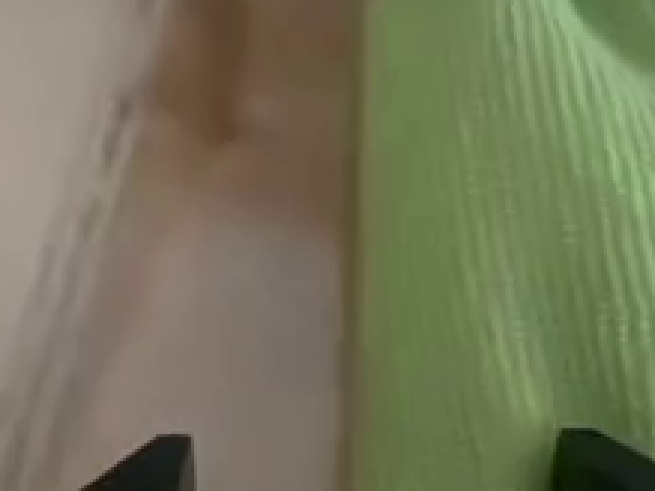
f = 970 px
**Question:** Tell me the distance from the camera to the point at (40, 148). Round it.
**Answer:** Looks like 13 cm.

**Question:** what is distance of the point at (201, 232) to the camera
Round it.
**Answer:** I'd say 14 cm.

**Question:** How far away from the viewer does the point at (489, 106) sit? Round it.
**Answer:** Around 13 cm.

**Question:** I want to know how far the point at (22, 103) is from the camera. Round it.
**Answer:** 14 cm.

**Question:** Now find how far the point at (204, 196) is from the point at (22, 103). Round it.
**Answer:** Somewhere around 3 cm.

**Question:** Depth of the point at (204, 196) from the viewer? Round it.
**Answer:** It's 14 cm away.

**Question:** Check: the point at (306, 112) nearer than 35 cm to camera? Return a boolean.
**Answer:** true

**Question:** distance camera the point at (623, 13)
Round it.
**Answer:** The point at (623, 13) sits about 15 cm away.

